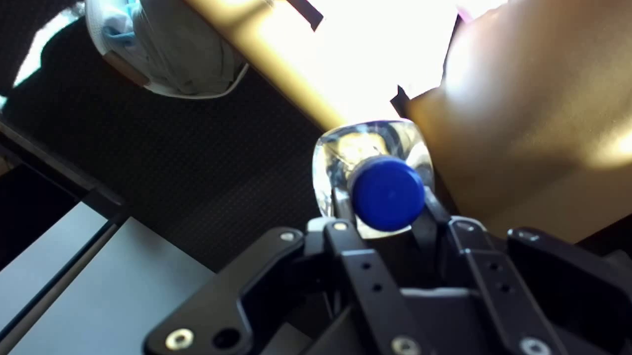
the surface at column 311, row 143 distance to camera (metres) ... 1.25
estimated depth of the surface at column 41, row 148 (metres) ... 1.43
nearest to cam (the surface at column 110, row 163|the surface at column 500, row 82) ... surface at column 500, row 82
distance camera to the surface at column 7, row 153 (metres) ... 1.43
